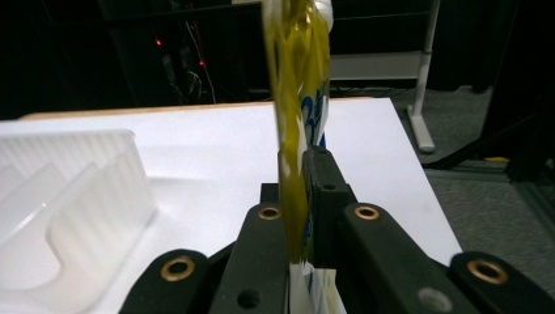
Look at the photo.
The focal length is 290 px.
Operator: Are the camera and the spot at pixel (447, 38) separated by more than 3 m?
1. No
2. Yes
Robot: 1
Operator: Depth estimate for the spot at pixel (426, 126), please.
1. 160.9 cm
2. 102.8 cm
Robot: 1
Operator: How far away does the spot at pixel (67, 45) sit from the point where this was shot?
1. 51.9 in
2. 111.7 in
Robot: 1
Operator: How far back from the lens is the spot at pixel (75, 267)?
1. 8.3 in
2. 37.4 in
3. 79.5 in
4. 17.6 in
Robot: 1
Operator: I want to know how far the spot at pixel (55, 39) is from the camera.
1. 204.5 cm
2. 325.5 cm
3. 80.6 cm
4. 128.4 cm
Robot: 4
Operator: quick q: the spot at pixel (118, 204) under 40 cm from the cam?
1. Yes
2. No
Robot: 1
